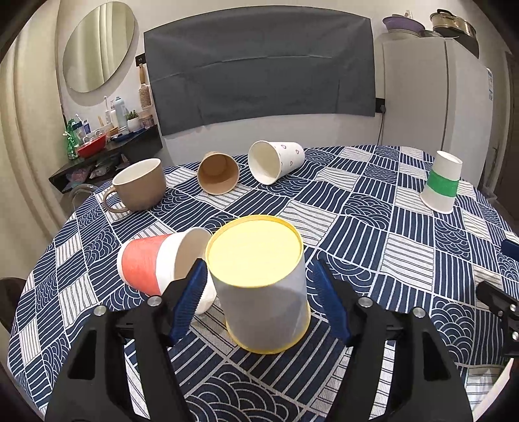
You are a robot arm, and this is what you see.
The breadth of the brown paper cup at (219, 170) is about 6.9 cm.
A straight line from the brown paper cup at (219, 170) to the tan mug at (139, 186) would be 14.2 cm long.
